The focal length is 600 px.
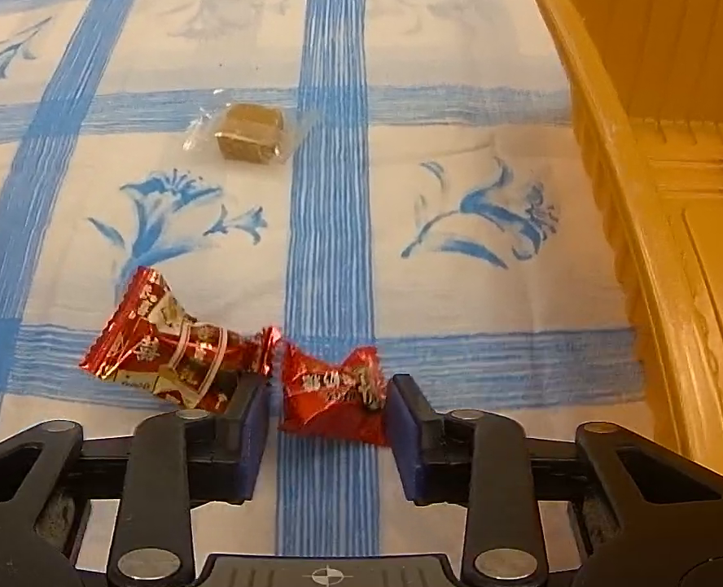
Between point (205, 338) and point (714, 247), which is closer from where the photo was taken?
point (205, 338)

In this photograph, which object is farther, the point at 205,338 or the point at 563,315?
the point at 563,315

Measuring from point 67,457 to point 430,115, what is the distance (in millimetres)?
196

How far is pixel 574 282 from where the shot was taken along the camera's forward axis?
19.7cm

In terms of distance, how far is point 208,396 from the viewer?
0.16 m

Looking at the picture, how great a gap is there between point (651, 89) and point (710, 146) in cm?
3.8

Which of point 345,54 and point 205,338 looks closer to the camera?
point 205,338

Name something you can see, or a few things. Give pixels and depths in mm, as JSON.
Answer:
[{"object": "tablecloth", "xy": [166, 22], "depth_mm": 268}, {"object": "orange tray", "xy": [598, 103], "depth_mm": 147}, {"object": "small red candy", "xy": [335, 394], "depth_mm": 148}]

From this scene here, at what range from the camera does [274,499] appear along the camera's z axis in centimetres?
16.3

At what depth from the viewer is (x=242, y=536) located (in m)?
0.16

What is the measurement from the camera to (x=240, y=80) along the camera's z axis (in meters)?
0.25

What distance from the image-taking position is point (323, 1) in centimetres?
27.4

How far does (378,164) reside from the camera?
0.22 metres

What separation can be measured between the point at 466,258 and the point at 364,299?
0.04 m

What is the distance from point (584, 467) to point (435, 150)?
0.532 feet

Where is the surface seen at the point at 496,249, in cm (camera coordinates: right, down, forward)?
(4.6, -1.4, 20.4)

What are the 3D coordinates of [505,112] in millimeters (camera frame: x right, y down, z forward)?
(59, -73, 236)

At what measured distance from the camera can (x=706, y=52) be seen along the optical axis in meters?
0.21
